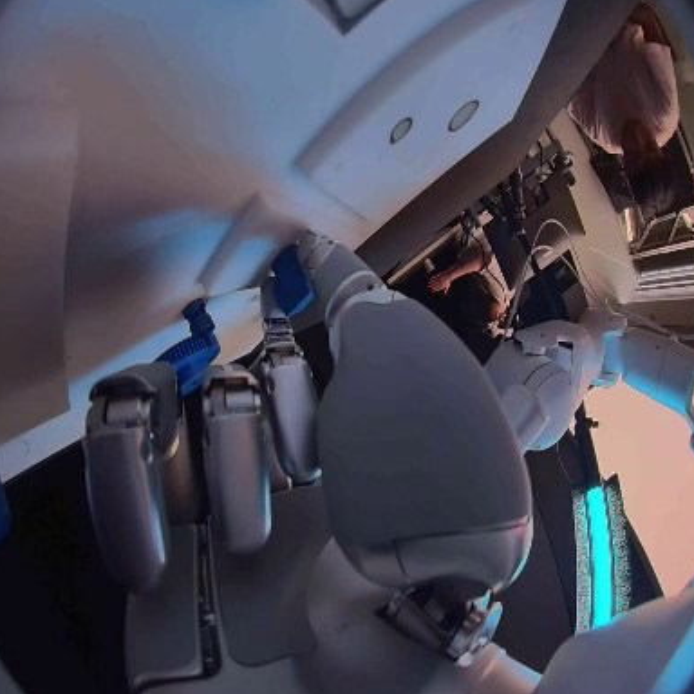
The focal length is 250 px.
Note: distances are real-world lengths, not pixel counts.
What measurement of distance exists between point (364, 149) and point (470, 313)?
2281 millimetres

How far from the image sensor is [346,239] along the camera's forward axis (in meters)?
0.184

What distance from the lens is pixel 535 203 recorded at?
987 millimetres

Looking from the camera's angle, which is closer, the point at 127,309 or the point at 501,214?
the point at 127,309

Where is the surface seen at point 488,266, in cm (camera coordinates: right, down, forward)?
(103.1, -45.7, 157.0)

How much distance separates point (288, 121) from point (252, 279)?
0.258 ft

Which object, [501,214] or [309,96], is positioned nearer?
[309,96]

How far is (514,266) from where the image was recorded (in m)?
1.112

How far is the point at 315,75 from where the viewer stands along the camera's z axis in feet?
0.183

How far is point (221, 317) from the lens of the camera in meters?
0.164

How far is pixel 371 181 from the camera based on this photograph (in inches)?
4.76

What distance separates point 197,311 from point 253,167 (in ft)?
0.253

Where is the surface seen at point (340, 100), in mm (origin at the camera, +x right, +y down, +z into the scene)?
(-1, -70, 70)

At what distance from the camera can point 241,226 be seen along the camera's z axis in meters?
0.092

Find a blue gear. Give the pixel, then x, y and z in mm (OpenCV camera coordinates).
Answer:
(188, 351), at (-108, 3, 145)

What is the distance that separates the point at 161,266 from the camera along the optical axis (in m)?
0.078

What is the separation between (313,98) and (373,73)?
2.4 cm
